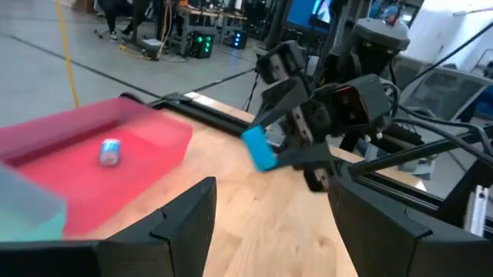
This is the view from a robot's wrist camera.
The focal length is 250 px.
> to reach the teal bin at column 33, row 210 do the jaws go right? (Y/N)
N.
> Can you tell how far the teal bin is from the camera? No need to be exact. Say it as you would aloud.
Twenty-eight centimetres.
